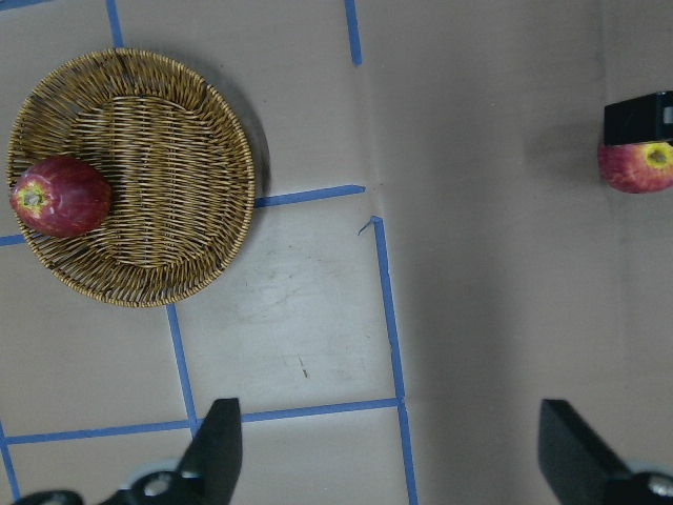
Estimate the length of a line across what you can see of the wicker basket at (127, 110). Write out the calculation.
Real span ≈ 24.9 cm
Opposite edges: (97, 52), (166, 303)
Span in pixels = √((166 − 97)² + (303 − 52)²) = 260 px
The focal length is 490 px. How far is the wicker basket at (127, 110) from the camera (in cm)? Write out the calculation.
Distance = focal length × real span / span in pixels = 490 × 24.9 / 260 = 46.9 cm
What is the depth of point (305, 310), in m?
0.518
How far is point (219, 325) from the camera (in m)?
0.525
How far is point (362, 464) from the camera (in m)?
0.538
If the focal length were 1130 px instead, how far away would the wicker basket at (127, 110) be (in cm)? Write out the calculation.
Distance = focal length × real span / span in pixels = 1130 × 24.9 / 260 = 108.2 cm
